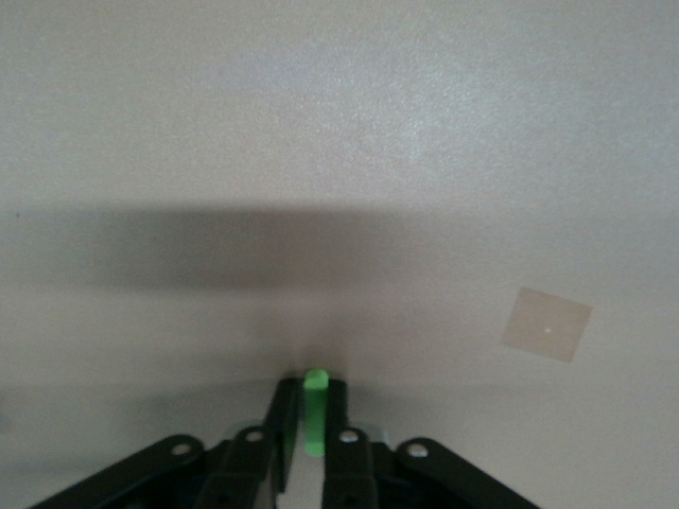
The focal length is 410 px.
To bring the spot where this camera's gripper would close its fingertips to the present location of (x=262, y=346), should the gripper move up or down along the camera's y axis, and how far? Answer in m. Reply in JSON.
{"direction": "up", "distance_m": 0.025}

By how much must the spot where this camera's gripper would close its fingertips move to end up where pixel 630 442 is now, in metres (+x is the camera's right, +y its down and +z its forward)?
(0.130, 0.017, 0.003)

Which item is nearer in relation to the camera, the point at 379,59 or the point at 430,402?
the point at 379,59

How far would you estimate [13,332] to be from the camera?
0.15m

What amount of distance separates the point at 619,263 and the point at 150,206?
17.5cm

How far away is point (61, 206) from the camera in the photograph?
0.15m

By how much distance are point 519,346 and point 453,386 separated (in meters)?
0.03

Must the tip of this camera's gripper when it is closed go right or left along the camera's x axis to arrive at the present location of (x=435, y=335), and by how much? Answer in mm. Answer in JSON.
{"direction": "right", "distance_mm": 47}

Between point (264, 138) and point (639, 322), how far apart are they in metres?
0.16

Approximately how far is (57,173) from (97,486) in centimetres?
10.5

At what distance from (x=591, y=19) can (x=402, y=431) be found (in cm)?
16.5

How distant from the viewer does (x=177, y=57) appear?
0.14 metres

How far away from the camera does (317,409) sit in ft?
0.51

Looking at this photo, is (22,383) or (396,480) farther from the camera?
(22,383)

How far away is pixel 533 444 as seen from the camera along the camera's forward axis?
6.56 inches

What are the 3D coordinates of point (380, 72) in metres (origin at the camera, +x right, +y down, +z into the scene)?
(0.013, -0.063, 0.141)

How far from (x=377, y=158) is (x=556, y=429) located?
0.13 metres

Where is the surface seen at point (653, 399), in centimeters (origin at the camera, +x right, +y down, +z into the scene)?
(12.5, 5.8, 16.4)

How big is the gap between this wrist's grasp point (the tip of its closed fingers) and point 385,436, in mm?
31

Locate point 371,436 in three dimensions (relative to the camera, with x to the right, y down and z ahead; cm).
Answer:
(1.2, 7.2, 16.4)

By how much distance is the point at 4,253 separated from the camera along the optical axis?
0.15 meters

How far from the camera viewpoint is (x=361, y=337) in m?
0.16

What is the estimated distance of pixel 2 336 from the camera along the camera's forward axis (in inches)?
6.05

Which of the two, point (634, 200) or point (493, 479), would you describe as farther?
point (634, 200)

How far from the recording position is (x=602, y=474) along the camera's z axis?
170 mm
